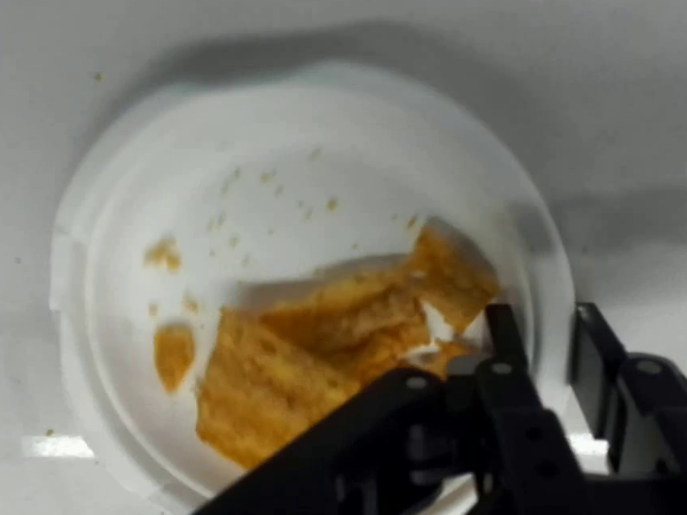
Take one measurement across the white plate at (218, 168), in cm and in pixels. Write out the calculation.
Physical span: about 14.4 cm
Edge pixels: (60, 334), (539, 197)
Apparent span = sqrt((539 - 60)^2 + (334 - 197)^2) = 498 px
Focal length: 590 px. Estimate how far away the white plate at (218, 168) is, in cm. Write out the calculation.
Distance = focal length * physical span / apparent span = 590 * 14.4 / 498 = 17.1 cm
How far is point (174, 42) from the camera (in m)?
0.161
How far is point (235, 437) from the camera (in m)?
0.176
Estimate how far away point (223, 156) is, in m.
0.164
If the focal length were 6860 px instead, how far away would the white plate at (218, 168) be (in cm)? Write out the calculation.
Distance = focal length * physical span / apparent span = 6860 * 14.4 / 498 = 198.4 cm
